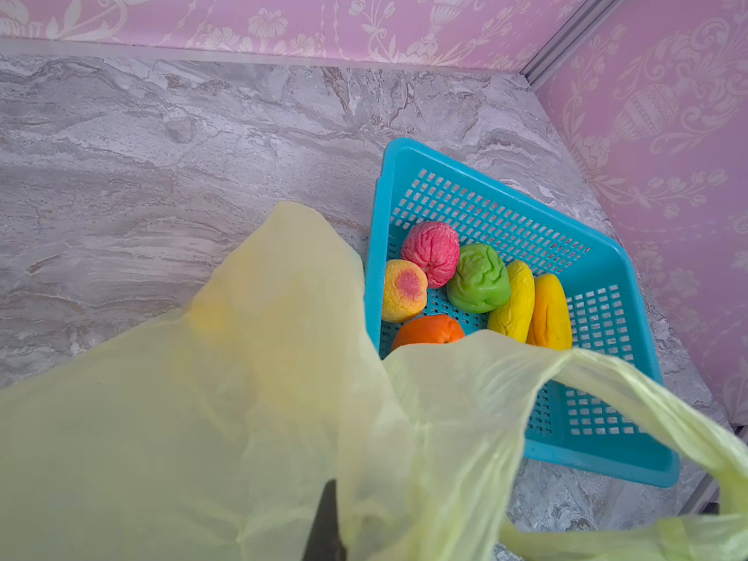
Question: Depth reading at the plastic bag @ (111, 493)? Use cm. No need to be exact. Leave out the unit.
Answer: 27

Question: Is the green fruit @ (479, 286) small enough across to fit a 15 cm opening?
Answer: Yes

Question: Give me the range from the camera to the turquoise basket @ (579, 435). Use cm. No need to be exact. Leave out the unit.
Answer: 44

